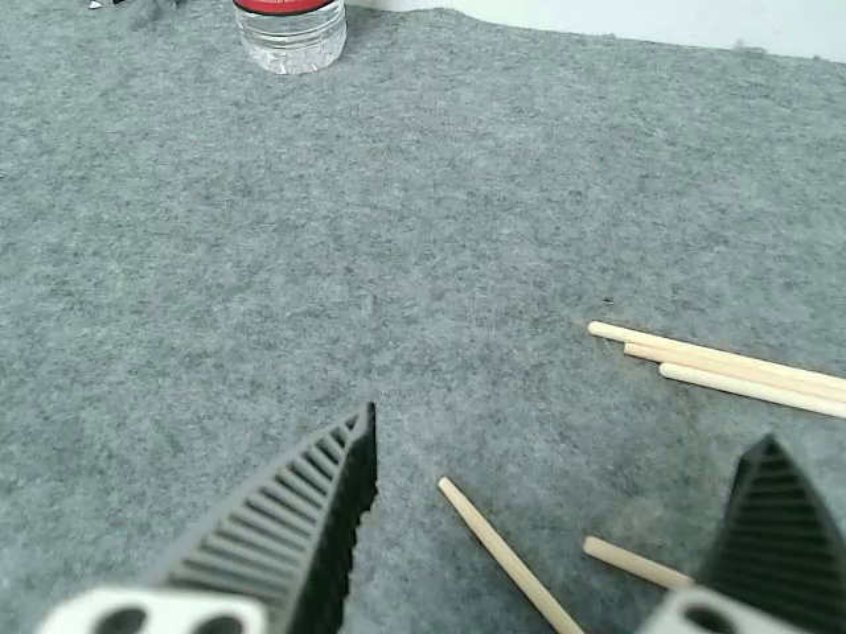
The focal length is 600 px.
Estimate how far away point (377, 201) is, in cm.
24.9
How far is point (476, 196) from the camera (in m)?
0.25
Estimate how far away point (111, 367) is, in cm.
20.7
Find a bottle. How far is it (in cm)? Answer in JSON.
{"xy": [291, 25], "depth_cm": 29.4}
